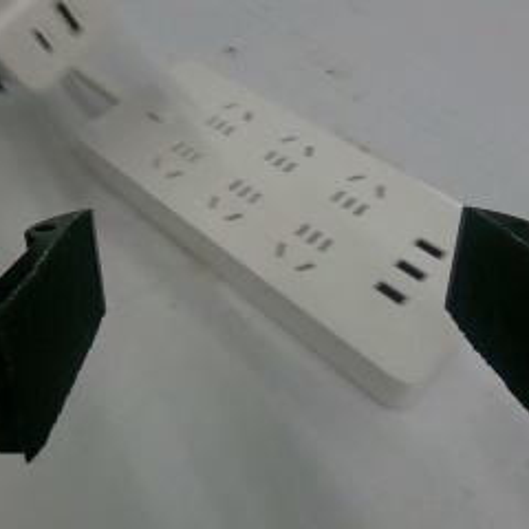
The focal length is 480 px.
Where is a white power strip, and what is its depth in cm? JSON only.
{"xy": [320, 230], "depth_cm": 21.0}
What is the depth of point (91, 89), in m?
0.323
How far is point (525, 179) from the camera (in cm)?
25.1
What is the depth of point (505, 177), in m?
0.253
